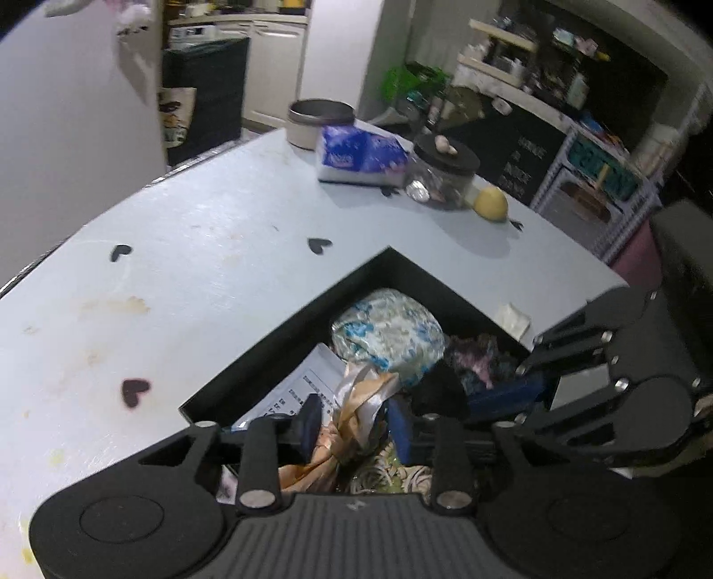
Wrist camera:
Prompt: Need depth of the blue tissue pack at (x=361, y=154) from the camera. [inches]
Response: approx. 15.7 inches

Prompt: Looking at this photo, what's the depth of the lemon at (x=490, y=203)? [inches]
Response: approx. 17.0 inches

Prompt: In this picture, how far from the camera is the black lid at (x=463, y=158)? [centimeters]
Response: approx. 39.5 centimeters

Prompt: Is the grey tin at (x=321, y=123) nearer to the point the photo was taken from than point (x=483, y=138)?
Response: yep

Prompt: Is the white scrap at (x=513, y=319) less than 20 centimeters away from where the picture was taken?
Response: nope

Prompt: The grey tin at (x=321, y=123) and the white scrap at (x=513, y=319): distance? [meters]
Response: approx. 0.381 meters

